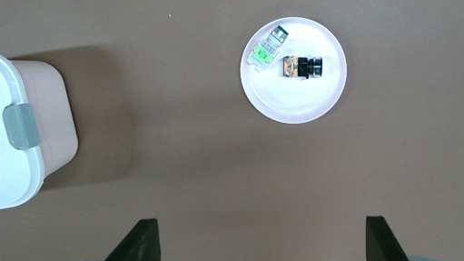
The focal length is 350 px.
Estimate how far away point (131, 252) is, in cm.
12.2
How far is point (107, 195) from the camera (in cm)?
67.3
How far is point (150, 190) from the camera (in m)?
0.67
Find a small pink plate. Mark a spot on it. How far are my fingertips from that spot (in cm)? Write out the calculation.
Where the fingertips would meet: at (262, 224), depth ≈ 16.4 cm
Small pink plate: at (301, 115), depth ≈ 62.7 cm
Ahead = object depth - fingertip depth = 62.7 - 16.4 = 46.3 cm
Right of the fingertips ≈ 4.0 cm
Down from the fingertips ≈ -2.5 cm
Distance = √(ahead² + right² + down²) = √(46.3² + 4.0² + (-2.5)²) = 46.5 cm
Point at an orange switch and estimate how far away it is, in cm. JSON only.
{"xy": [301, 67], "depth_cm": 60.1}
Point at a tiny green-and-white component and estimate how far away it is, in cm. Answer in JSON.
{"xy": [266, 47], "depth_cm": 59.4}
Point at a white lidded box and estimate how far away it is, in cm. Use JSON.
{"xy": [21, 139], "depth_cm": 49.6}
